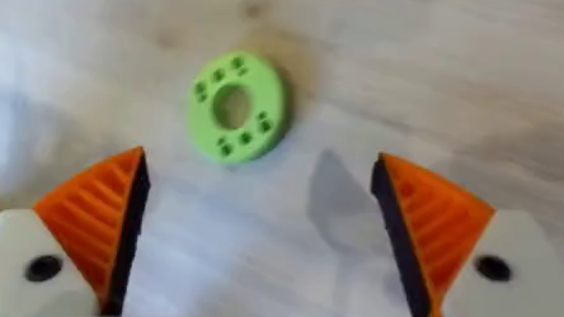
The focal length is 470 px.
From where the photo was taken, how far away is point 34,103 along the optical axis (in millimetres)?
478

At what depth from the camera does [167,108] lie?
0.420 meters

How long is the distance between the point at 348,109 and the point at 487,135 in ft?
0.323

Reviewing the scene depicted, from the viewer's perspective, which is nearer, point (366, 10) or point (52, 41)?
point (366, 10)

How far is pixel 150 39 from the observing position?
1.395 feet

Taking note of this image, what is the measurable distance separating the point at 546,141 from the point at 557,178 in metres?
0.025

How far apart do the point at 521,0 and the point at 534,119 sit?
8.1cm

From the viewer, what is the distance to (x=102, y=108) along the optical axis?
1.464 ft

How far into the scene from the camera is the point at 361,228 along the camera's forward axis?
36.0cm

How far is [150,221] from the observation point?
429 mm

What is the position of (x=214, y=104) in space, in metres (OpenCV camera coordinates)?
(-0.057, -0.045, 0.386)

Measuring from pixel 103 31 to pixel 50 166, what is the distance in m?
0.152

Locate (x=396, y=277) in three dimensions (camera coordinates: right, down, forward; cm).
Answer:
(8.5, 8.8, 35.2)

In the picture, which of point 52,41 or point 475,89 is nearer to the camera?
point 475,89

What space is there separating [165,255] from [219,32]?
20.7cm

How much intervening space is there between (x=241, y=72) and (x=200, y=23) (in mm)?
71

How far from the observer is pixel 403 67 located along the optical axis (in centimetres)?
34.7

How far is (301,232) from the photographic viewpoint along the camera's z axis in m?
0.377

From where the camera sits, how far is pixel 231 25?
395 millimetres

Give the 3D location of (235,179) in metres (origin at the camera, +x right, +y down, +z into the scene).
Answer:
(-0.040, 0.018, 0.397)

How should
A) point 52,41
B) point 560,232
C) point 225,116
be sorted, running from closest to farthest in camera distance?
point 560,232
point 225,116
point 52,41

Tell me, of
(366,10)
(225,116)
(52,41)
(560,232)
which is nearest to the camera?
(560,232)

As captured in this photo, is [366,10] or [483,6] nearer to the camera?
[483,6]
